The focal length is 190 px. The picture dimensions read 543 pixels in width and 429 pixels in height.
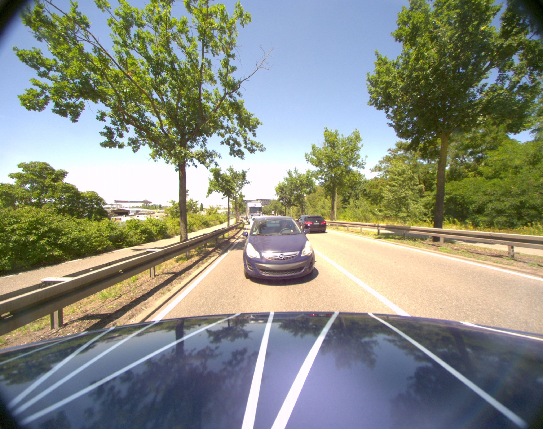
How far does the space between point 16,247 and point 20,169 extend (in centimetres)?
1052

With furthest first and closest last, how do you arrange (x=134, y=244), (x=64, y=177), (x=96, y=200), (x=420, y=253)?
(x=96, y=200) → (x=64, y=177) → (x=134, y=244) → (x=420, y=253)

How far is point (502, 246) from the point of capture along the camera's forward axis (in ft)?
16.6

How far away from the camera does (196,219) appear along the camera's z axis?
20.3 meters

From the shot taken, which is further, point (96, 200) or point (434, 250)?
point (96, 200)

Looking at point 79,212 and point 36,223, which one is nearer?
point 36,223

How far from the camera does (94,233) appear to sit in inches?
287

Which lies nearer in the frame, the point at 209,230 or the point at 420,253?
the point at 420,253

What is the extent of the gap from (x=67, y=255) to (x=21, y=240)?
125cm

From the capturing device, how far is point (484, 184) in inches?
553

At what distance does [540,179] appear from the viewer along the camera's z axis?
37.8 ft

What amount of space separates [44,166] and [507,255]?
2220cm

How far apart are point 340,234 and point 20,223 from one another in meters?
14.9

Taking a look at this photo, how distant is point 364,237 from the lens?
11.5m

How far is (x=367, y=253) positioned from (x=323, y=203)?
118 feet

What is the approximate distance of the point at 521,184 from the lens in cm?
1144

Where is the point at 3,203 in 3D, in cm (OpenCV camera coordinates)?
(-1390, -66, 986)

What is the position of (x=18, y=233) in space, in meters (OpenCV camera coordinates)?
(-6.72, 0.45, 5.04)

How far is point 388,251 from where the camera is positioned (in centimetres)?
759

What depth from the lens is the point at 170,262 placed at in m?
4.59

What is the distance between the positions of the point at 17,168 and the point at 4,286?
11.5m

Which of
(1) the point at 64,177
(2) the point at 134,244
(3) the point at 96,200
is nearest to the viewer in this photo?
(2) the point at 134,244

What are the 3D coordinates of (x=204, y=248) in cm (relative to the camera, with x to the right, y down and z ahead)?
(-296, 141, 832)
